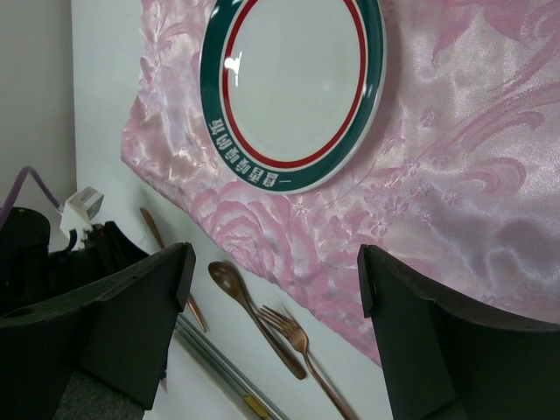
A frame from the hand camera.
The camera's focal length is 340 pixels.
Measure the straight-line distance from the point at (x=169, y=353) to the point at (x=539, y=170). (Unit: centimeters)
About 52.4cm
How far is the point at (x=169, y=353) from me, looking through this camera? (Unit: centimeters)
About 52.3cm
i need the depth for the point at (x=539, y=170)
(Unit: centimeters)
About 19.1cm
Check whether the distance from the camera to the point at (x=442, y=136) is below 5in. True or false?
False
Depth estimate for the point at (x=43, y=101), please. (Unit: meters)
About 0.608m
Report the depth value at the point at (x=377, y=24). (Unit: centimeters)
About 22.2cm
